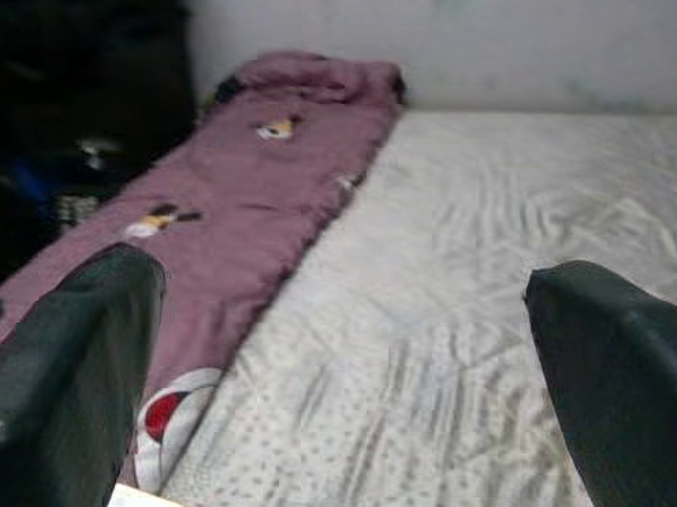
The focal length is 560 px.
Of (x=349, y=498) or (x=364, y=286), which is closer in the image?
(x=349, y=498)

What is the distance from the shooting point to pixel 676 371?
0.221 ft

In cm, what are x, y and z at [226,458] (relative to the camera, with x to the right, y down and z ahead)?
(-10.4, 19.0, 51.0)

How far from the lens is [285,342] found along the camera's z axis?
64.8 cm

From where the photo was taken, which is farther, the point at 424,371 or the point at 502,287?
the point at 502,287

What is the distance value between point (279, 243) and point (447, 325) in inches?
10.76

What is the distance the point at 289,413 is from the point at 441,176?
59.5cm

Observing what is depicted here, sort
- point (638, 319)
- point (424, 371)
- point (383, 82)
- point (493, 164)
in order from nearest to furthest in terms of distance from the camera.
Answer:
1. point (638, 319)
2. point (424, 371)
3. point (493, 164)
4. point (383, 82)

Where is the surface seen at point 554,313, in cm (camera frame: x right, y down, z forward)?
(3.6, 1.0, 9.6)

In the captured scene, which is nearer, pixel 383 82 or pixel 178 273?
pixel 178 273

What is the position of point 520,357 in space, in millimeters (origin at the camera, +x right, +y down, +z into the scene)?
(195, 112, 615)

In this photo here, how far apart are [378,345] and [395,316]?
0.06 metres

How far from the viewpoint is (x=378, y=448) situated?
20.34 inches

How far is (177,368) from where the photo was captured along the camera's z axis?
0.58m

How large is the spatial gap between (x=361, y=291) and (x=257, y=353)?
16.8 centimetres

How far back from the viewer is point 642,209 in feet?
2.87

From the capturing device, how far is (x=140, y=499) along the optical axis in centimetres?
45.5

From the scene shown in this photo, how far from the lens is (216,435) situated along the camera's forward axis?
527mm

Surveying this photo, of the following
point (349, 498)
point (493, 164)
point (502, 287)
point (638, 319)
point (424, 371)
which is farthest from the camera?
point (493, 164)

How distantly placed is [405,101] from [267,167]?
48.6cm

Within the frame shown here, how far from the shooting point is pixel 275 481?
49.2cm

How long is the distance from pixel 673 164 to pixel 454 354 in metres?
0.64

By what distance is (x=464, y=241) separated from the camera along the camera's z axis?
825mm
